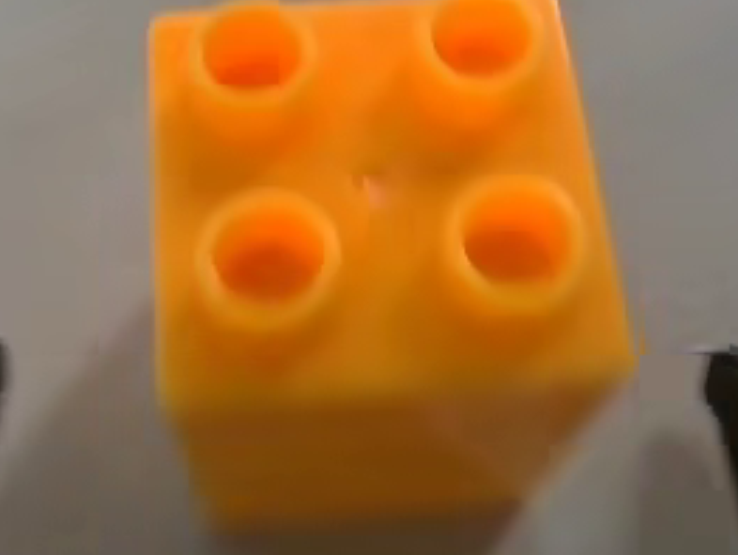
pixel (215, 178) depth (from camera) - 0.086 meters.
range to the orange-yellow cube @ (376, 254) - 0.084 meters.
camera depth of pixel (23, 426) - 0.108 meters.
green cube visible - No.
